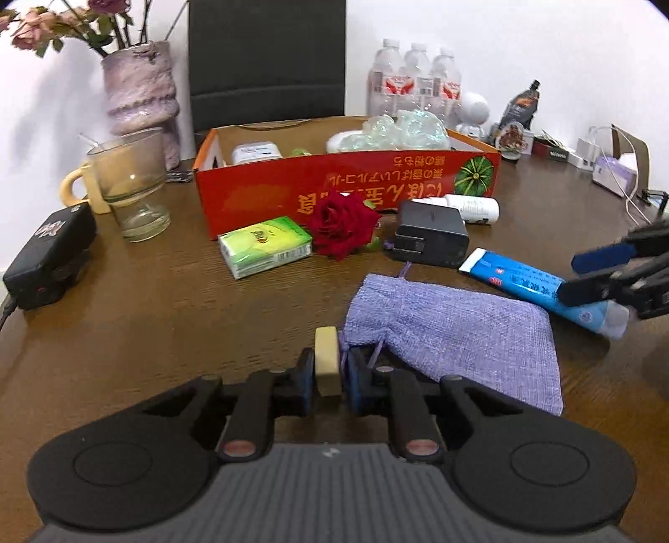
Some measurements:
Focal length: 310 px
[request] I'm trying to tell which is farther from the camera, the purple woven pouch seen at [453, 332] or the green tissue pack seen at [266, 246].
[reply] the green tissue pack
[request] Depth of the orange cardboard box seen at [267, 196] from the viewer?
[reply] 0.262 m
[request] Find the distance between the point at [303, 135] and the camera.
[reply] 0.436 m
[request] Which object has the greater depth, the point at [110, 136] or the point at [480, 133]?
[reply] the point at [480, 133]
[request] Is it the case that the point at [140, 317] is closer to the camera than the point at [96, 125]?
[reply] yes
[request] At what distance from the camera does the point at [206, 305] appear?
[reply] 0.207 m
